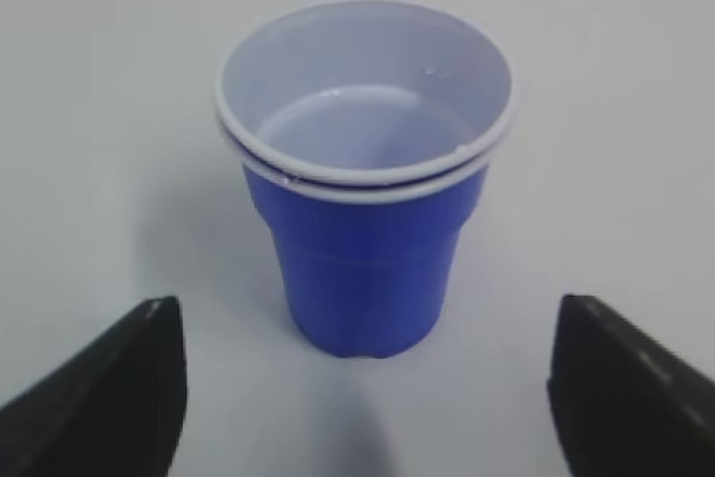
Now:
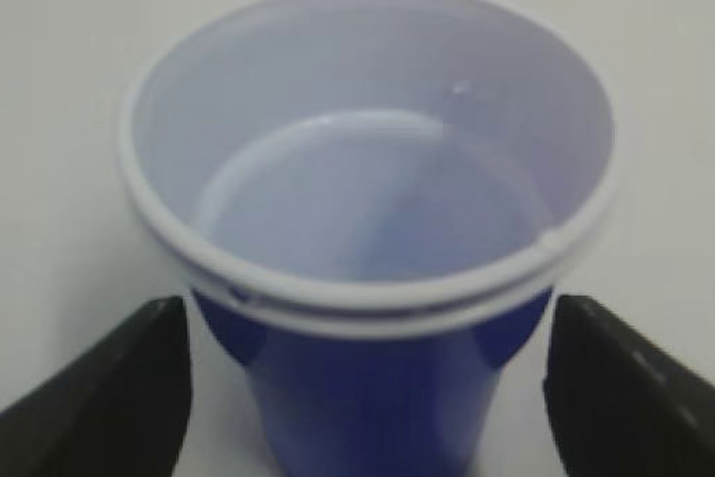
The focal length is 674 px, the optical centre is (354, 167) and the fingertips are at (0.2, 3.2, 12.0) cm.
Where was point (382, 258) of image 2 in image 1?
[372, 165]
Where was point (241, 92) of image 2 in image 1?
[282, 72]
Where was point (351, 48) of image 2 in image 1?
[356, 44]
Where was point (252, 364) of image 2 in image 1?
[285, 232]
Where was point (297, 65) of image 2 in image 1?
[320, 54]
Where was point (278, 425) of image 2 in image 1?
[299, 282]
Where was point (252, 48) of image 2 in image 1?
[290, 43]
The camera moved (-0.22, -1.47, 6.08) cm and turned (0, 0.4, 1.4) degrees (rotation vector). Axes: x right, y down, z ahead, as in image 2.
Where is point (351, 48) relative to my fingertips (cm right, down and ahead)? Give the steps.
Match in image 1: (356, 44)
Lens distortion: small
With the camera's turn undone = (356, 44) rotated by (0, -0.4, -1.4) degrees = (348, 44)
Shift in y = 44 - 48 = -4 px, too small to triangulate
Estimated depth: about 12.9 cm
Right of the camera = (x - centre x) * depth / focal length = (351 - 354) * 12.9 / 674 = -0.1 cm
Down from the camera = (y - centre y) * depth / focal length = (48 - 167) * 12.9 / 674 = -2.3 cm
Offset = (right, down, depth) - fingertips = (-0.1, -2.3, 12.9) - (0.2, 3.2, 12.0) = (-0.3, -5.5, 0.9) cm
Between the fingers? no
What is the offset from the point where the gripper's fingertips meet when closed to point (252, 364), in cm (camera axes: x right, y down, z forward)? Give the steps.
Match in image 1: (285, 232)
Lens distortion: small
With the camera's turn undone = (285, 232) rotated by (0, -0.4, -1.4) degrees = (282, 234)
Shift in y = 234 - 364 = -130 px
Pixels from centre = 234 - 167 = 67 px
Depth = (focal length * move down - pixels from centre * move ahead) / shift = (674 * (-1.47) - 67 * 6.08) / (-130) = (-990.78 - 407.36) / (-130) = -1398.14 / (-130) = 10.8 cm
Right of the camera = (x - centre x) * depth / focal length = (252 - 354) * 10.8 / 674 = -1.6 cm
Down from the camera = (y - centre y) * depth / focal length = (364 - 167) * 10.8 / 674 = 3.2 cm
Offset = (right, down, depth) - fingertips = (-1.6, 3.2, 10.8) - (0.2, 3.2, 12.0) = (-1.8, 0.0, -1.2) cm
Between the fingers? yes
